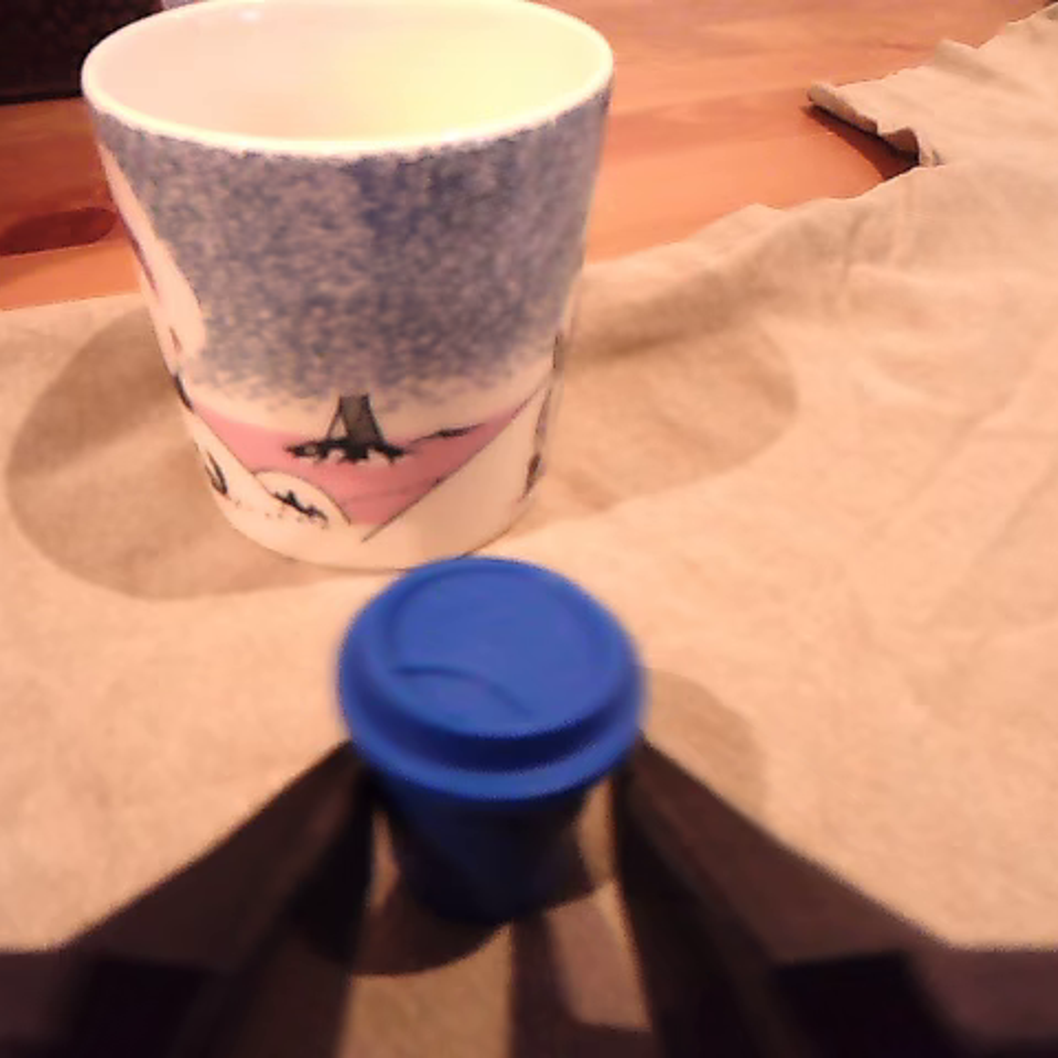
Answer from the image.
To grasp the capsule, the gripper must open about 31mm.
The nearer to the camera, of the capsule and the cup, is the capsule.
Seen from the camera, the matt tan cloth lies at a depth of 184mm.
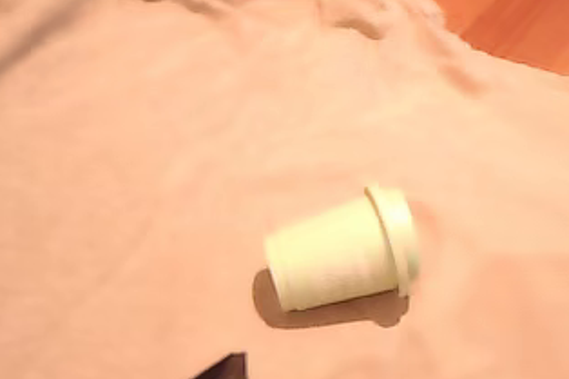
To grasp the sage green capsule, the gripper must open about 28mm.
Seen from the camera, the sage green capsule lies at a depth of 238mm.
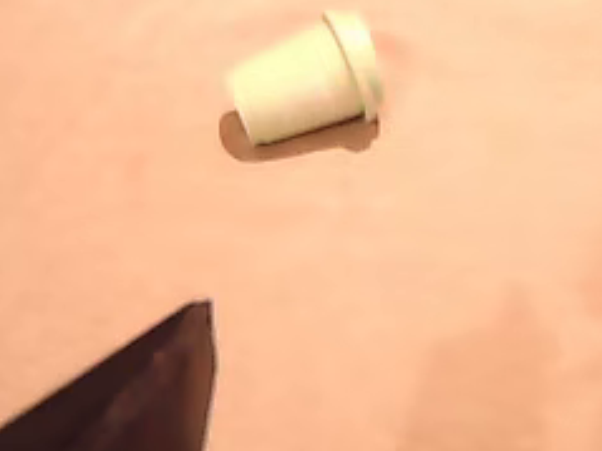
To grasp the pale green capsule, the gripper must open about 30mm.
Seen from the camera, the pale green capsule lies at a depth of 332mm.
